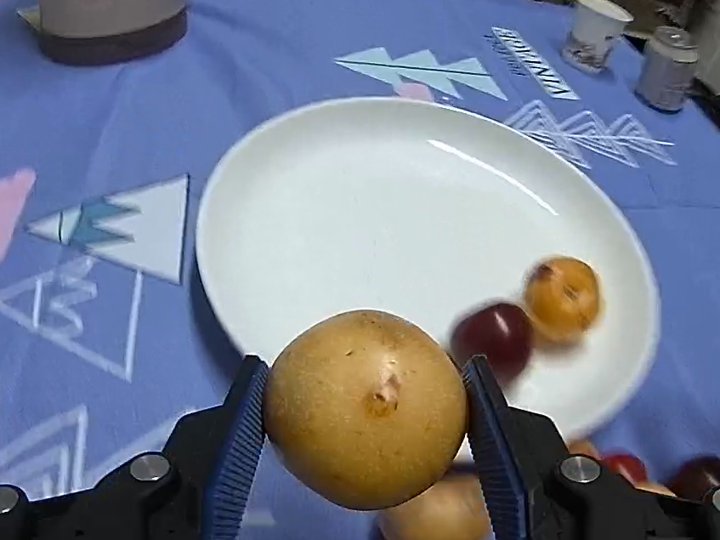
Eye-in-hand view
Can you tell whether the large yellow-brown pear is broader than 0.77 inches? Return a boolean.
true
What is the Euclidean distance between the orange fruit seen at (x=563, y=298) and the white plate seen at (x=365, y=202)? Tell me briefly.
About 5.4 inches.
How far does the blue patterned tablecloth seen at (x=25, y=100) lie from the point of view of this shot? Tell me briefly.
Roughly 14.4 inches.
